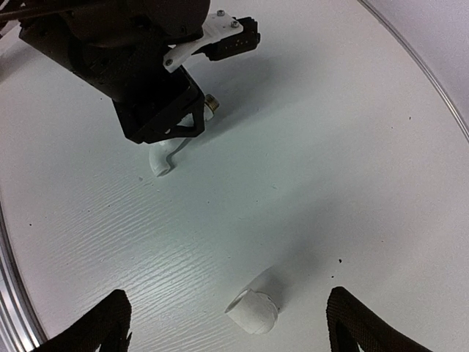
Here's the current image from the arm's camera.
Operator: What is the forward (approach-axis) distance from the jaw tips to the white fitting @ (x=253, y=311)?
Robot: 6.4 centimetres
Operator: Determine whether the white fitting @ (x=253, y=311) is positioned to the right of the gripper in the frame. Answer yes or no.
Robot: yes
